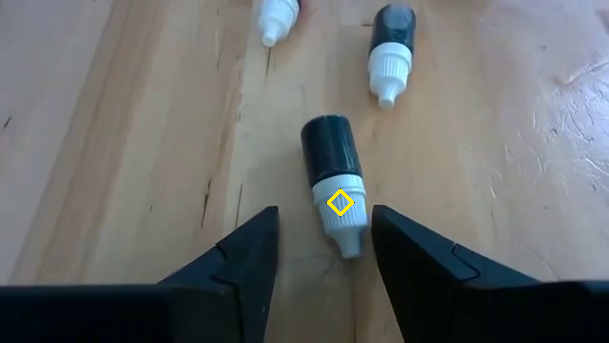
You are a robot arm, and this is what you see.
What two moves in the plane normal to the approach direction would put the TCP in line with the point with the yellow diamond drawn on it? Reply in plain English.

For a straight-on approach to the point with the yellow diamond drawn on it, shift the end effector 0.2 cm right and 1.1 cm up.

